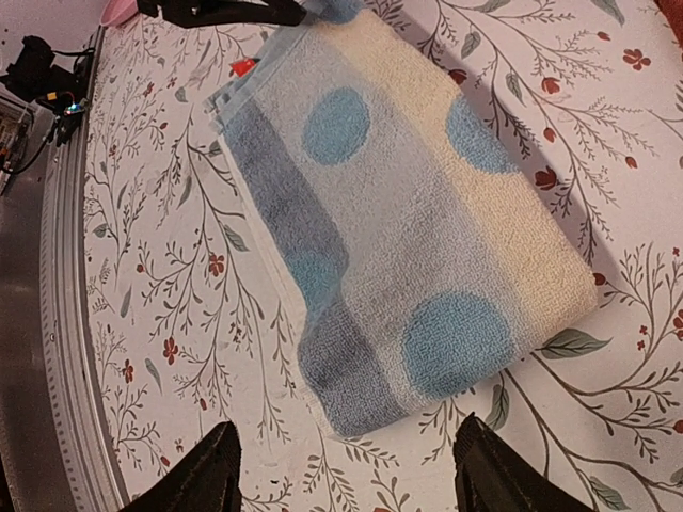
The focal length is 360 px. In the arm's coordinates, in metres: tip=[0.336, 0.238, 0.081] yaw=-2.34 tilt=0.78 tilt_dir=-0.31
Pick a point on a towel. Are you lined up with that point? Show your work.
Towel: pixel (421, 264)
Spot straight below the gripper: (397, 407)
Offset right in the picture ≈ 0.013 m
Offset up in the picture ≈ 0.057 m
Picture right, in the arm's axes = (cos(yaw), sin(yaw)) = (cos(-2.34), sin(-2.34)) = (-0.696, -0.718)
Picture up, in the arm's axes = (-sin(yaw), cos(yaw)) = (0.718, -0.696)
Move = offset right × picture right + offset up × picture up = 0.013 × (-0.696, -0.718) + 0.057 × (0.718, -0.696) = (0.032, -0.049) m
New position = tip + move = (0.336, 0.238) + (0.032, -0.049) = (0.368, 0.189) m
Length of the move = √(0.032² + (-0.049)²) = 0.059 m
Lined up (within 0.02 m)? 0.059 ≥ 0.02, so no
